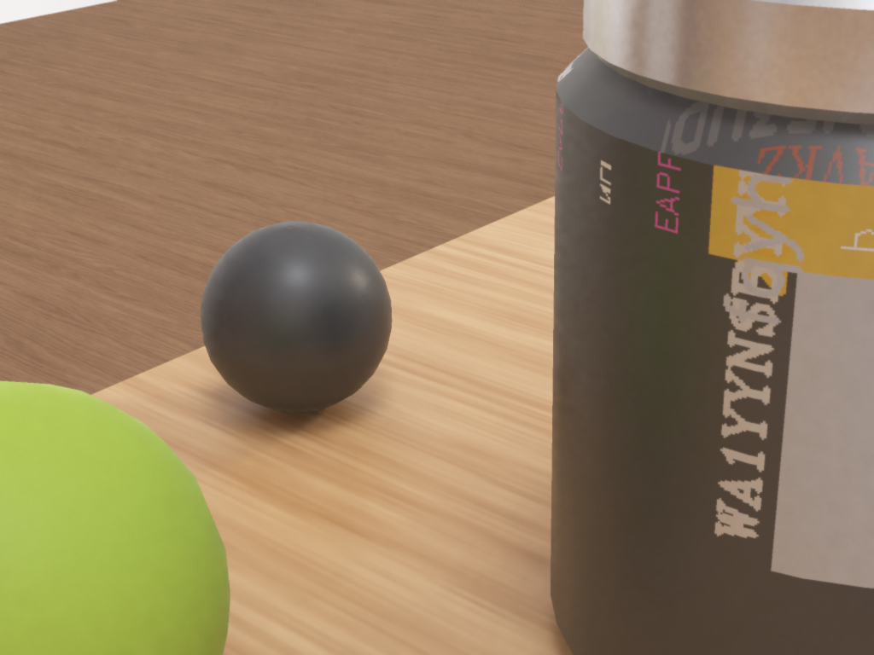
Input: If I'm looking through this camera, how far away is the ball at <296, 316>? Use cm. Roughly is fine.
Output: Depth: 27 centimetres.
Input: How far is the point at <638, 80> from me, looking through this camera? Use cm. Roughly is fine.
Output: It's 17 centimetres away.
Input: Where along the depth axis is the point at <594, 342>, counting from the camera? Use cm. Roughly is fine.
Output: Around 18 centimetres.
